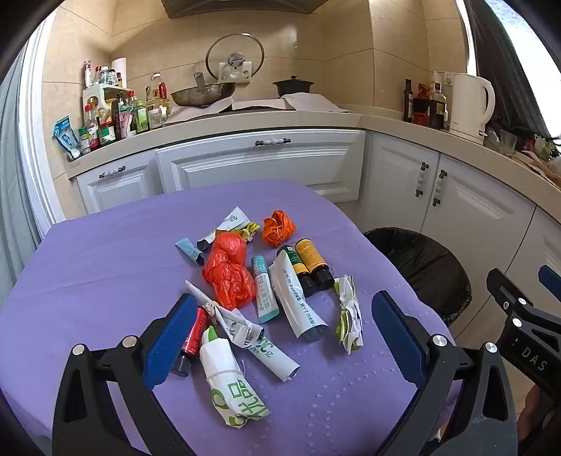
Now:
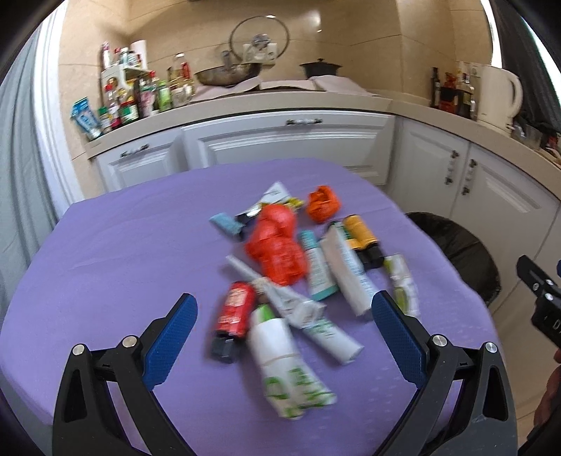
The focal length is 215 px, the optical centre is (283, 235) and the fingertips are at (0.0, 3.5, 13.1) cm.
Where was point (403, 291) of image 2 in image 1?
[348, 312]
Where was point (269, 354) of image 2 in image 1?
[212, 370]
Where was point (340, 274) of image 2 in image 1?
[284, 298]
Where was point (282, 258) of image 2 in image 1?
[231, 284]
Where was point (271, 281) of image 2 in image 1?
[219, 305]
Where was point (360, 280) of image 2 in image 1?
[301, 304]
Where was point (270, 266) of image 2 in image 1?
[220, 291]
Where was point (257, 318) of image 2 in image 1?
[205, 338]
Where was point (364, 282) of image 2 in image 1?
[304, 305]
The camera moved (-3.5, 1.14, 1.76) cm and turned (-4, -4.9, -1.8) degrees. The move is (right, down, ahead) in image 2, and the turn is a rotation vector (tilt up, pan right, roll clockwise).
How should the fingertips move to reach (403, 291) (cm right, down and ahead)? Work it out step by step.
Match in image 1: (348, 312)
Lens distortion: too large to triangulate
Estimated depth: about 16.5 cm
Right of the camera: about 10.6 cm
Down from the camera: about 5.0 cm
Offset = (right, down, depth) - fingertips = (10.6, 5.0, 16.5) - (0.0, 3.5, 13.1) = (10.6, 1.5, 3.4) cm
Would the fingertips close on that exact spot? no
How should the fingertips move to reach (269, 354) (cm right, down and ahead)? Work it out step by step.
Match in image 1: (212, 370)
Lens distortion: too large to triangulate
Estimated depth: about 12.6 cm
Right of the camera: about -1.0 cm
Down from the camera: about 7.9 cm
Offset = (right, down, depth) - fingertips = (-1.0, 7.9, 12.6) - (0.0, 3.5, 13.1) = (-1.0, 4.4, -0.5) cm
Would the fingertips close on that exact spot? no
